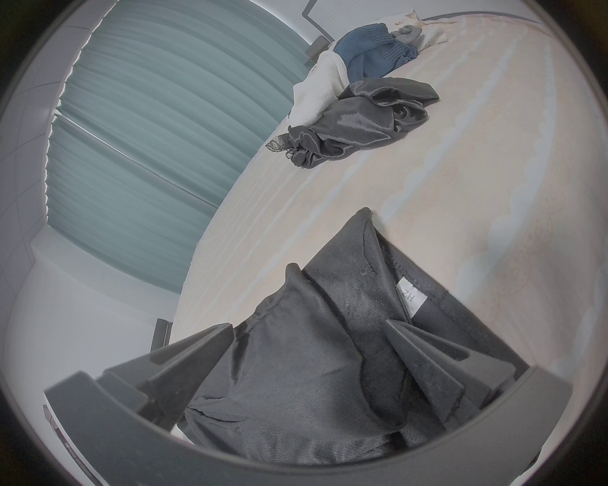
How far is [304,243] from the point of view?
18.4 cm

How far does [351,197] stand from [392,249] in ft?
0.245

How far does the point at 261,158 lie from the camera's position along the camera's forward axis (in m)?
0.704

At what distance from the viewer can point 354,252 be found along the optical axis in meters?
0.113

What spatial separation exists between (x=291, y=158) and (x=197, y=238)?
5.895 ft

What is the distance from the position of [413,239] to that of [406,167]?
7.0cm

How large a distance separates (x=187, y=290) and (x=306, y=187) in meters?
0.893

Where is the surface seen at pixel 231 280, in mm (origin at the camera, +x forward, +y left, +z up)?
(302, 141, -73)

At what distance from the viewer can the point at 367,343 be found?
0.266 ft

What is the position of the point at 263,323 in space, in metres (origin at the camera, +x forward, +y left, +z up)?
(0.154, 0.040, -0.081)

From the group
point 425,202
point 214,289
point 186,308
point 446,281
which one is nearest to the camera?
point 446,281

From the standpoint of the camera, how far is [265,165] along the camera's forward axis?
0.550 metres

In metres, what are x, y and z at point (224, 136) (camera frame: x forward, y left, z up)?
(1.157, 0.670, 0.908)

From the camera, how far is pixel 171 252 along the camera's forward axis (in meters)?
1.620

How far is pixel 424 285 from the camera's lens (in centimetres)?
8.1

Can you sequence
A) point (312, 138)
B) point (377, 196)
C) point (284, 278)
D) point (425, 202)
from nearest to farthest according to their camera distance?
point (425, 202) → point (377, 196) → point (284, 278) → point (312, 138)

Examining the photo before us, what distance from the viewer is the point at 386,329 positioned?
7.8cm

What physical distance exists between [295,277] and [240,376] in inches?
4.64

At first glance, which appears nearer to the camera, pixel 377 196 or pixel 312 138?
pixel 377 196

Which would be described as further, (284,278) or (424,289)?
(284,278)

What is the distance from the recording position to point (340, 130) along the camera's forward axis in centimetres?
17.6

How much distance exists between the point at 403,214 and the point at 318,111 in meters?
0.228
